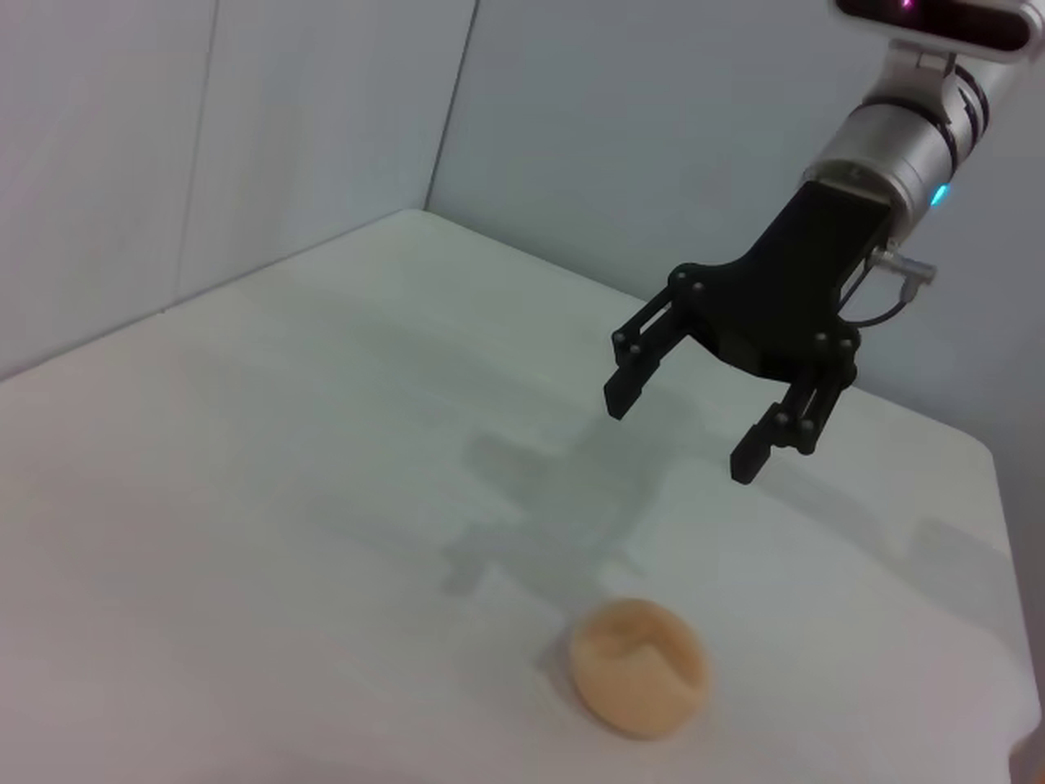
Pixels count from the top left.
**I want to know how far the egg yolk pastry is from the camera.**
477 mm

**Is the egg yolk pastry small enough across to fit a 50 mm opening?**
No

